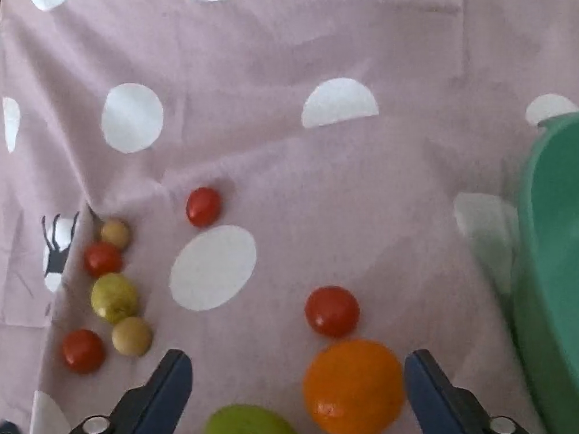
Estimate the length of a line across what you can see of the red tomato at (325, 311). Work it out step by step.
True size: about 2.8 cm
Edge pixels: (305, 311), (359, 311)
Apparent size = 359 - 305 = 54 px
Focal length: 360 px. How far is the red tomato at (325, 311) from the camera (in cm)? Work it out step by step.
Depth = focal length * true size / apparent size = 360 * 2.8 / 54 = 18.7 cm
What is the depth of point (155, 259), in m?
0.267
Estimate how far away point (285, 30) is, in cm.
25.3
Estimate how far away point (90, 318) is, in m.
0.245
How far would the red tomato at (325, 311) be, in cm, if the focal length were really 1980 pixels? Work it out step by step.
Depth = focal length * true size / apparent size = 1980 * 2.8 / 54 = 102.7 cm
